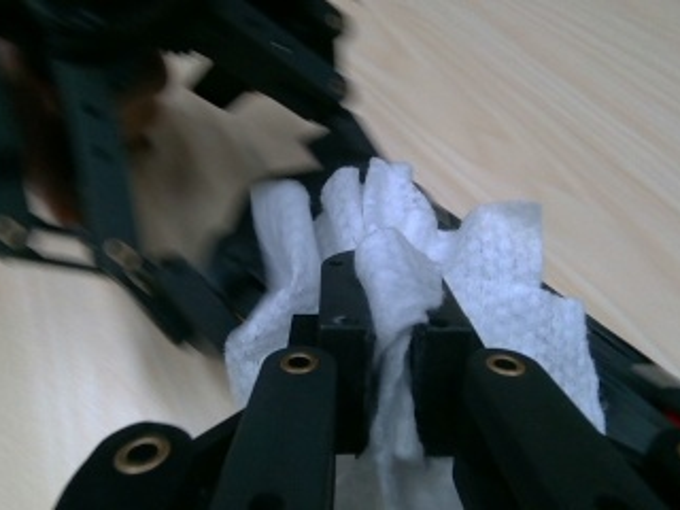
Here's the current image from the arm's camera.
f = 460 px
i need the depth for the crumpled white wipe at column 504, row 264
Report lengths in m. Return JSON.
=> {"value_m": 0.093}
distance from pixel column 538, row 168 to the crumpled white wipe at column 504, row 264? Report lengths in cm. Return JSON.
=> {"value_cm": 12.8}
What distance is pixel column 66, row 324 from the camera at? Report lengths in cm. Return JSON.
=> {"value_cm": 14.7}
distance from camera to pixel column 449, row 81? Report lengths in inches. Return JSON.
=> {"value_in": 9.3}
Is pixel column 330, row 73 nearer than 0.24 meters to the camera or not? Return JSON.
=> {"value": true}
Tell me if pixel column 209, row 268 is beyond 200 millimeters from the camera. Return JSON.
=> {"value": false}
